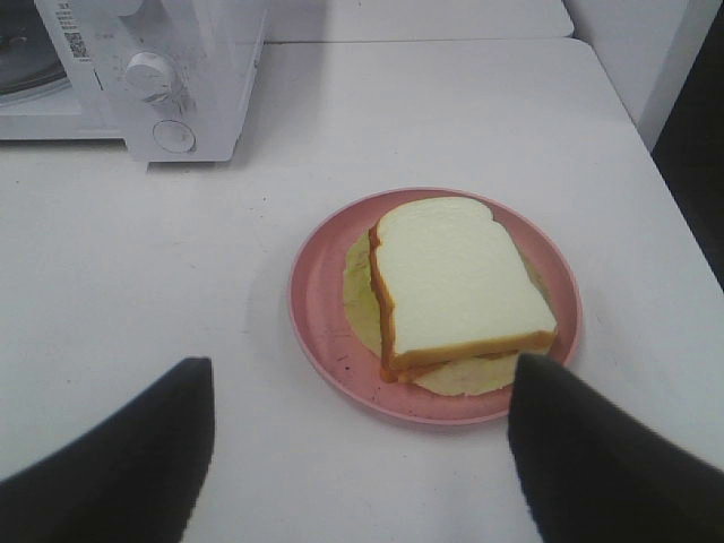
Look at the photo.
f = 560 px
So how far away from us is the round pink plate seen at (322,311) in this picture (inches)? Answer: Approximately 16.4 inches.
Point (493,27) is it farther from camera than the sandwich seen at (458,284)? Answer: yes
What's the depth of point (122,487) in this frame (inches)? Answer: 3.0 inches, roughly.
What's the z-distance of point (652,363) from the camera (inches)? Answer: Around 15.5 inches.
Tell me how far it is between the sandwich seen at (458,284) and the round pink plate seen at (322,311). Measure in inches. Answer: About 4.1 inches, straight-line.
In this image, which is closer: point (294,514) or point (610,381)? Answer: The closer one is point (294,514).
distance from point (122,487) to point (652,363) (inches)? Answer: That's roughly 15.6 inches.
